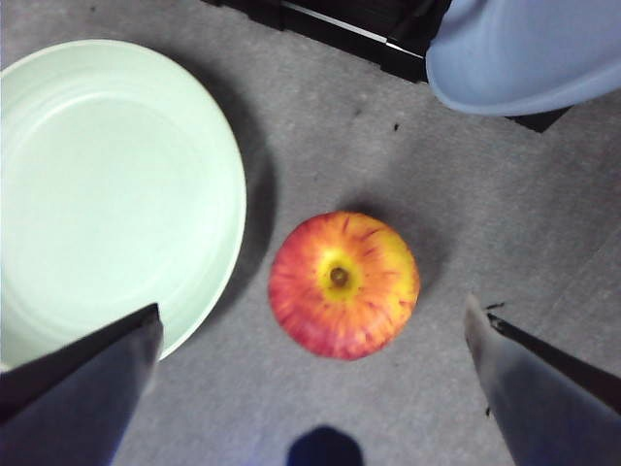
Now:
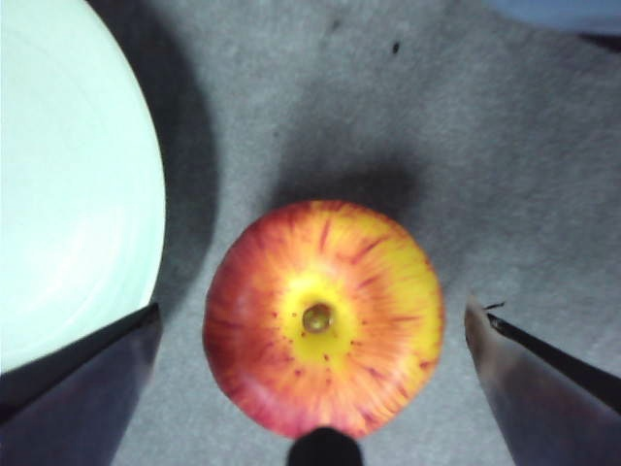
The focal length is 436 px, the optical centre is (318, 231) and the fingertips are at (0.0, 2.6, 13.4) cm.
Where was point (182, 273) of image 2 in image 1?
[246, 270]
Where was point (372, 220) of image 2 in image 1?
[374, 220]
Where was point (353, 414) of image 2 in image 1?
[358, 332]
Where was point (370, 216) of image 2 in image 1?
[373, 218]
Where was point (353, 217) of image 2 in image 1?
[363, 217]
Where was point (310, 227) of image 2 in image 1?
[337, 221]
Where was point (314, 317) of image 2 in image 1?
[338, 271]
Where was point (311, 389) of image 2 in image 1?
[333, 316]
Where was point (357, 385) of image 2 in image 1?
[361, 314]
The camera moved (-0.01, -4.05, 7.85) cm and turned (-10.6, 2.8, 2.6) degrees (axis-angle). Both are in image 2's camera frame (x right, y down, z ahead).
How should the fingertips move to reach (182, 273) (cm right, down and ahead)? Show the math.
In image 1: (246, 270)
Lens distortion: small
Corrected for the turn = (246, 270) rotated by (10.6, -2.8, -2.6) degrees = (224, 193)
Disparity in y = 193 - 273 = -80 px
Pixels from centre = 193 - 231 = -38 px
Depth = (focal length * move down - pixels from centre * move ahead) / disparity = (436 * (-4.05) - (-38) * 7.85) / (-80) = (-1765.8 - (-298.3)) / (-80) = -1467.5 / (-80) = 18.3 cm
Right of the camera = (x - centre x) * depth / focal length = (182 - 318) * 18.3 / 436 = -5.7 cm
Down from the camera = (y - centre y) * depth / focal length = (273 - 231) * 18.3 / 436 = 1.8 cm
From the fingertips = (right, down, depth) - fingertips = (-5.7, 1.8, 18.3) - (0.0, 2.6, 13.4) = (-5.7, -0.8, 4.9) cm
Is that point where the fingertips would close? no
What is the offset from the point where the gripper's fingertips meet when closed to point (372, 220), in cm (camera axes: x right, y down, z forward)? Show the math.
In image 1: (374, 220)
Lens distortion: small
Corrected for the turn = (374, 220) rotated by (10.6, -2.8, -2.6) degrees = (351, 136)
Disparity in y = 136 - 220 = -84 px
Pixels from centre = 136 - 231 = -95 px
Depth = (focal length * move down - pixels from centre * move ahead) / disparity = (436 * (-4.05) - (-95) * 7.85) / (-84) = (-1765.8 - (-745.75)) / (-84) = -1020.05 / (-84) = 12.1 cm
Right of the camera = (x - centre x) * depth / focal length = (372 - 318) * 12.1 / 436 = 1.5 cm
Down from the camera = (y - centre y) * depth / focal length = (220 - 231) * 12.1 / 436 = -0.3 cm
From the fingertips = (right, down, depth) - fingertips = (1.5, -0.3, 12.1) - (0.0, 2.6, 13.4) = (1.5, -2.9, -1.3) cm
Is that point where the fingertips would close? no
